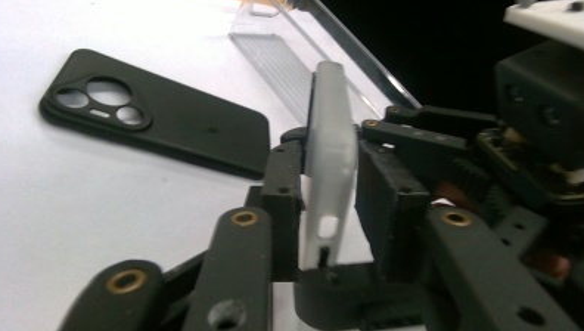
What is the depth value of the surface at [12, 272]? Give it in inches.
6.0in or so.

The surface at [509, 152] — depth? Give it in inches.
It's roughly 5.3in from the lens.

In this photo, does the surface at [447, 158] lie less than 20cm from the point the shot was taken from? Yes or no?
yes

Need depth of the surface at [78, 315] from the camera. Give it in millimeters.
The camera is 51mm from the surface at [78, 315].

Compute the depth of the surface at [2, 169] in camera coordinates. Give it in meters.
0.177m, roughly.

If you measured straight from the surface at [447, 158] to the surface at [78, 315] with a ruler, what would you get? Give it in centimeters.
It comes to 14.7cm.

